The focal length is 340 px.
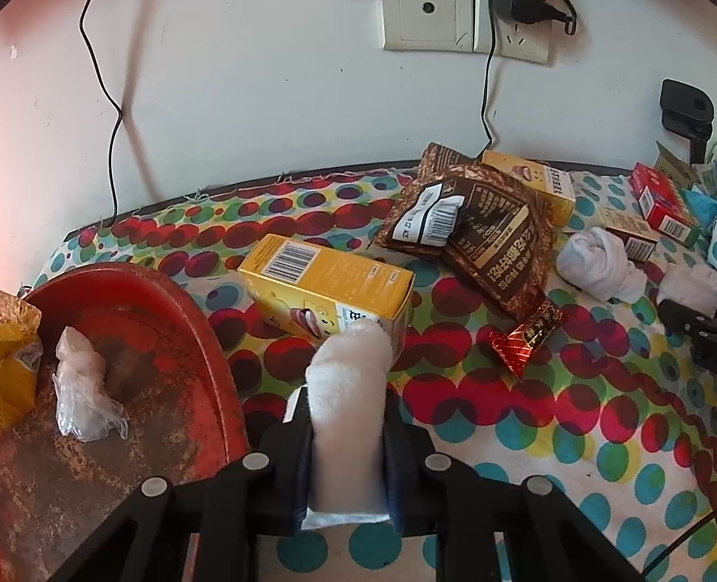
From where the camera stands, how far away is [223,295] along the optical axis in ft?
0.739

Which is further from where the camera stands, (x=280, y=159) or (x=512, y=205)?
(x=280, y=159)

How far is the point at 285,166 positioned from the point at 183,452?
0.283m

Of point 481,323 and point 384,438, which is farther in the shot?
point 481,323

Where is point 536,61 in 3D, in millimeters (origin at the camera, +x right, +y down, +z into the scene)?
(181, -233, 244)

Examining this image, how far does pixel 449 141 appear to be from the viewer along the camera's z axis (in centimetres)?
32.4

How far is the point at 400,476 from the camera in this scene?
7.1 centimetres

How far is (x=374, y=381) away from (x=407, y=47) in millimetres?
285

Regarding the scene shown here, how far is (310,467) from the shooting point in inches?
3.29

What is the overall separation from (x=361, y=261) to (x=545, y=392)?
0.417 ft

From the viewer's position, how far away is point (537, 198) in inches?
8.38

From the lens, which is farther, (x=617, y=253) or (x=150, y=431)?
(x=617, y=253)

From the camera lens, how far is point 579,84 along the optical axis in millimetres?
262

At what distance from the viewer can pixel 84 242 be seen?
0.276 meters

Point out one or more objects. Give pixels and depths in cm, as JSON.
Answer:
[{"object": "glossy yellow box", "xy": [328, 285], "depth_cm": 15.9}, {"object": "white knit sock", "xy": [348, 395], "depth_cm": 9.6}, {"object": "rusty red tray", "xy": [198, 323], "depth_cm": 16.3}]

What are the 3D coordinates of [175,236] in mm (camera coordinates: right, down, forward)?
(-169, -52, 275)

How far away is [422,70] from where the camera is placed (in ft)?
0.862

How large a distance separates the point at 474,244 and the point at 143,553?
22.0 centimetres
